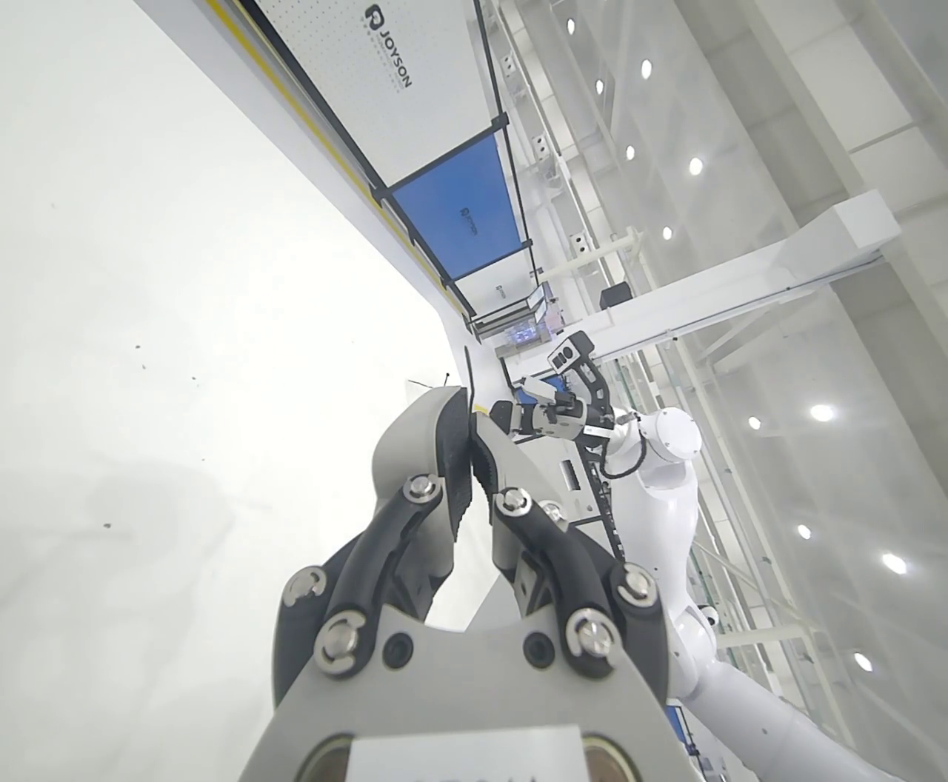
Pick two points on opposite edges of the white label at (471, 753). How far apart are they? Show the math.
Real size ≈ 3.5 cm
Opposite edges: (350, 753), (583, 753)
Size in pixels = 583 - 350 = 233 px
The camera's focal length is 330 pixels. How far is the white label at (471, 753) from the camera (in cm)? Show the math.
Distance = focal length * real size / size in pixels = 330 * 3.5 / 233 = 5.0 cm
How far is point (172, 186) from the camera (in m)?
0.22
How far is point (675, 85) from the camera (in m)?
3.69
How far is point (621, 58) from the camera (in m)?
4.16
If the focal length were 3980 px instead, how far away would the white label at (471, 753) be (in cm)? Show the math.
Distance = focal length * real size / size in pixels = 3980 * 3.5 / 233 = 59.8 cm
